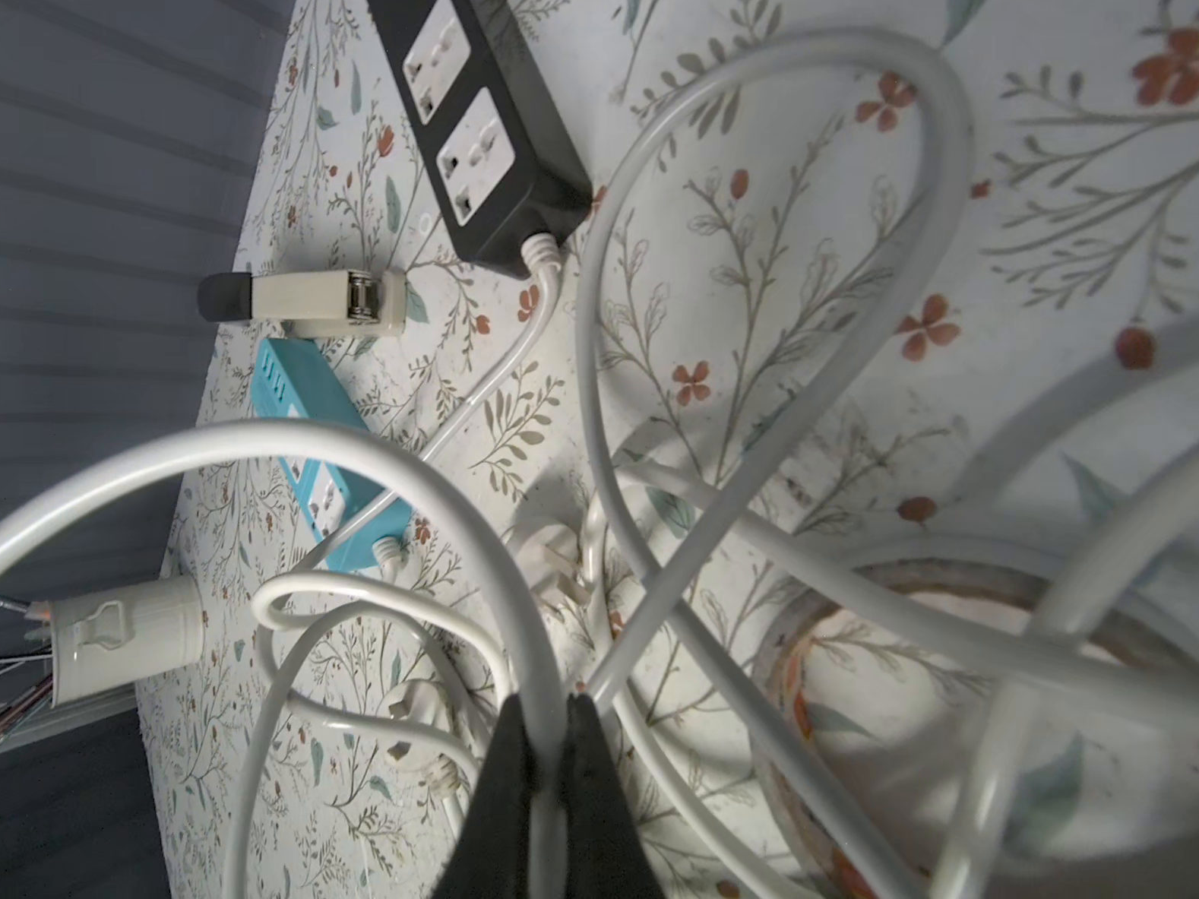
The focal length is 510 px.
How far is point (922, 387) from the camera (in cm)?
12.7
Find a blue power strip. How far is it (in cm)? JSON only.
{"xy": [297, 387], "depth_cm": 30.4}
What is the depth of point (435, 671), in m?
0.269
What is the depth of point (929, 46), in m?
0.125
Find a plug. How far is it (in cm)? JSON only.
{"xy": [495, 144], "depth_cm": 18.4}
